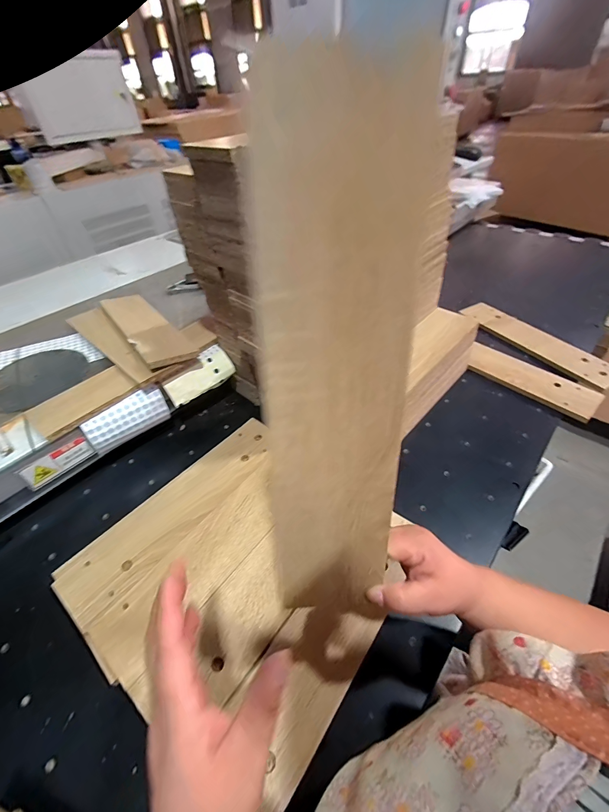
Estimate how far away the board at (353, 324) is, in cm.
22.0
